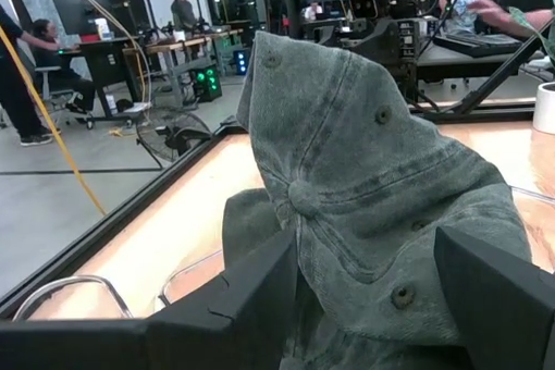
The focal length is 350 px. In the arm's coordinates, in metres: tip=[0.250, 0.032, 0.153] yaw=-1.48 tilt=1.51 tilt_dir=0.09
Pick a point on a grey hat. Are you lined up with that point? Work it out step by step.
Grey hat: at (373, 180)
Where the gripper would land, going straight down: (366, 320)
Offset right in the picture ~ 0.010 m
Offset up in the picture ~ 0.055 m
Picture right, in the arm's axes = (cos(yaw), sin(yaw)) = (cos(-1.48), sin(-1.48)) = (0.091, -0.996)
Picture up, in the arm's axes = (-sin(yaw), cos(yaw)) = (0.996, 0.091)
Move = offset right * picture right + offset up * picture up = 0.010 * (0.091, -0.996) + 0.055 * (0.996, 0.091) = (0.056, -0.005) m
New position = tip + move = (0.250, 0.032) + (0.056, -0.005) = (0.306, 0.027) m
Distance to move = sqrt(0.056**2 + (-0.005)**2) = 0.056 m
Lined up (within 0.02 m)? 0.056 >= 0.02, so no
